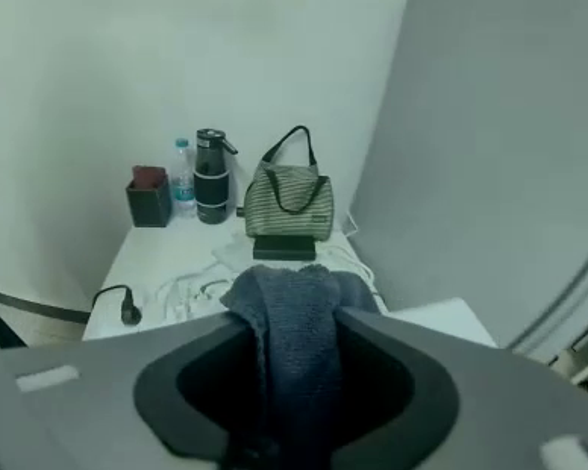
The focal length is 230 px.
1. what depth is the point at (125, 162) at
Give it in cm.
53.1 cm
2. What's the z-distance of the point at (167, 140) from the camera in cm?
51.7 cm
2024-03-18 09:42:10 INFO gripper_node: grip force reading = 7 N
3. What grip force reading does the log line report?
The reported grip force reading is 7 N.
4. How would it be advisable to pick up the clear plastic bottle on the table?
Grip it gently around its body.
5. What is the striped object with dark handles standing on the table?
A handbag.
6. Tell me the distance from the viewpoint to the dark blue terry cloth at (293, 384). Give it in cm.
9.4 cm
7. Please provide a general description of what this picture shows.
A gripper holds a dark blue cloth in front of a white table on which a striped handbag, two bottles, dark containers and some cables are arranged against a pale wall.
